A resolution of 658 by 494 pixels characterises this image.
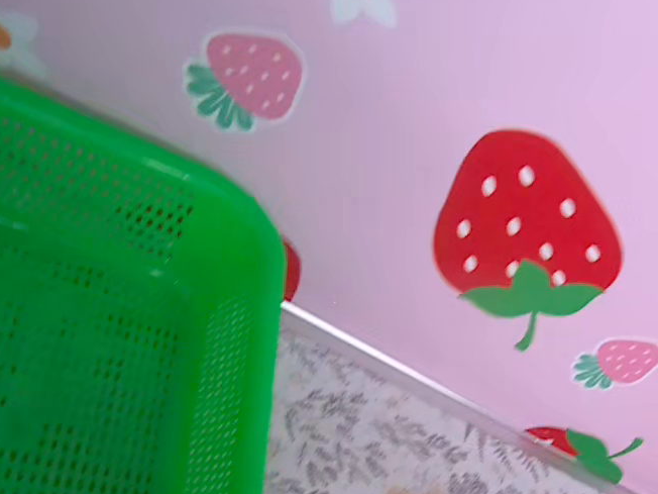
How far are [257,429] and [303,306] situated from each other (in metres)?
0.197

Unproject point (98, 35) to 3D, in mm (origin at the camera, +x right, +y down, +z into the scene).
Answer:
(-134, -120, 534)

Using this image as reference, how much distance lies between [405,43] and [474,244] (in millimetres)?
162

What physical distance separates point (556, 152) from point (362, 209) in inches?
6.36

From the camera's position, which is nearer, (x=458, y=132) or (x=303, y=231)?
(x=458, y=132)

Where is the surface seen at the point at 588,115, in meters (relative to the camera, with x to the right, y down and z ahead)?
(0.178, -0.088, 0.463)

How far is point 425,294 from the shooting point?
614mm

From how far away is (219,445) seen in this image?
48.6cm

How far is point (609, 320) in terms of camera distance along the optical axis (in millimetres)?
580

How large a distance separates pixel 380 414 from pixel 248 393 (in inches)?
6.92

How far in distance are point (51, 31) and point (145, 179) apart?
97 millimetres

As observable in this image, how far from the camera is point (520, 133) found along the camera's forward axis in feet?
1.600

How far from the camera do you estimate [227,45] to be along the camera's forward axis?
20.26 inches

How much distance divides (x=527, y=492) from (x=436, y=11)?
0.428m

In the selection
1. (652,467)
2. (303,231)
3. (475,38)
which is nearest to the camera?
(475,38)

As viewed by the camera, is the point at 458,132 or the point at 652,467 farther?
the point at 652,467

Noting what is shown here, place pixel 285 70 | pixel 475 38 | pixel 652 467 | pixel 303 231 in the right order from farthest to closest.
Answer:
pixel 652 467
pixel 303 231
pixel 285 70
pixel 475 38

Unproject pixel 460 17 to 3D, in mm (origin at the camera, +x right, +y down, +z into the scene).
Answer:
(86, -134, 453)

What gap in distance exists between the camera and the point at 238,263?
0.584 m

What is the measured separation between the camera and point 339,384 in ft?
2.064

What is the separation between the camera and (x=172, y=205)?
23.12 inches

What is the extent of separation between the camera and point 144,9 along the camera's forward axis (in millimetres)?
515

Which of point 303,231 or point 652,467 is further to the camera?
point 652,467
